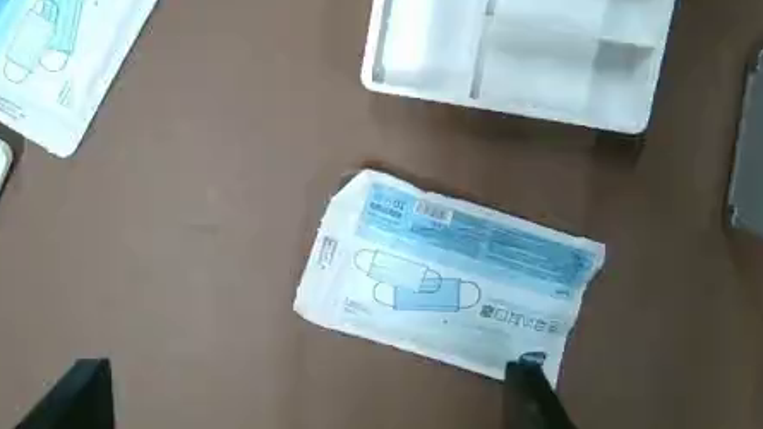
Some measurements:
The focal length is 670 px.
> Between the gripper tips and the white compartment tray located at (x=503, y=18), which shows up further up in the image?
the white compartment tray located at (x=503, y=18)
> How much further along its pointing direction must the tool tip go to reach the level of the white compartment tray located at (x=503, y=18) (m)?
0.415
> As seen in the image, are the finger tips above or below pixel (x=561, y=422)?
above
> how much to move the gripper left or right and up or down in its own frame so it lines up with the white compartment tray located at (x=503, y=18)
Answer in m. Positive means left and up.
-0.130, 0.113
